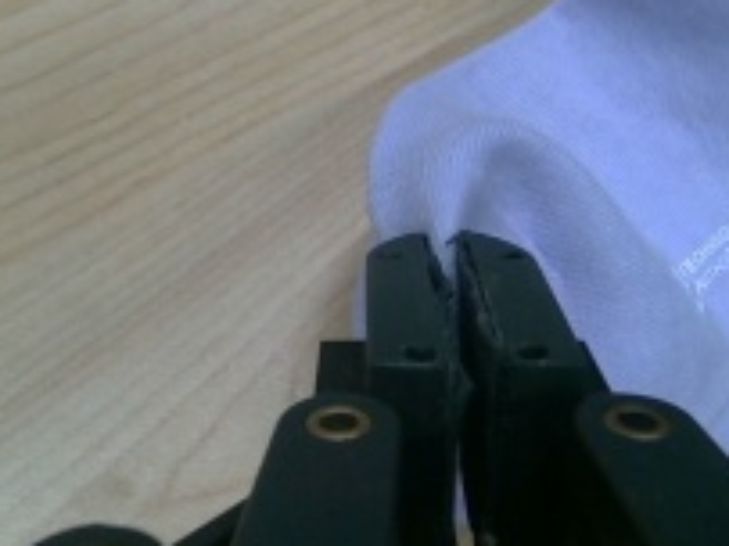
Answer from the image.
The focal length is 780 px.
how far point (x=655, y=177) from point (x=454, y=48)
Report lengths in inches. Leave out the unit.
2.3
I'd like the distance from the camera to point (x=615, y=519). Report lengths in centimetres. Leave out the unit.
6.3
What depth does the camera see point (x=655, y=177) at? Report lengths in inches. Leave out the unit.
6.5
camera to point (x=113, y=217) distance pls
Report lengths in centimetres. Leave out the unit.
15.9
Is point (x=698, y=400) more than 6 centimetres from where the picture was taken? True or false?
true
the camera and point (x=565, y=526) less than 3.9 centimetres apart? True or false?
false
